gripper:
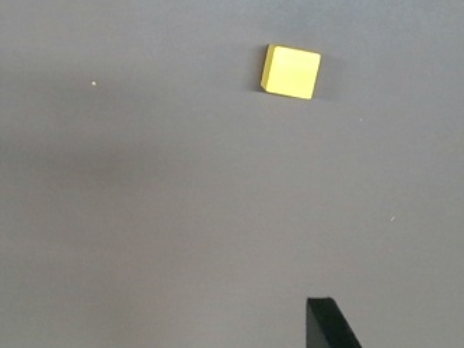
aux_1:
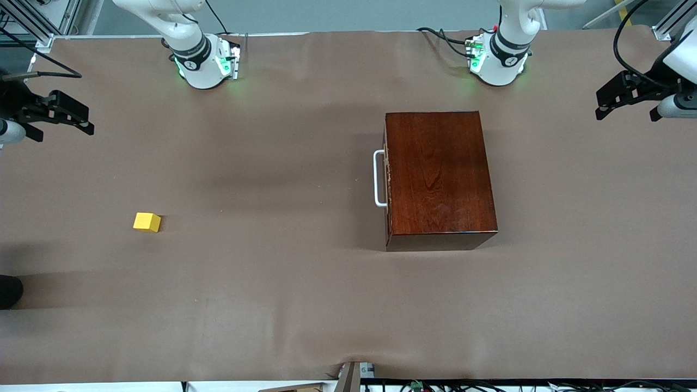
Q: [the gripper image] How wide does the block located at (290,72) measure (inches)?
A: 2.3 inches
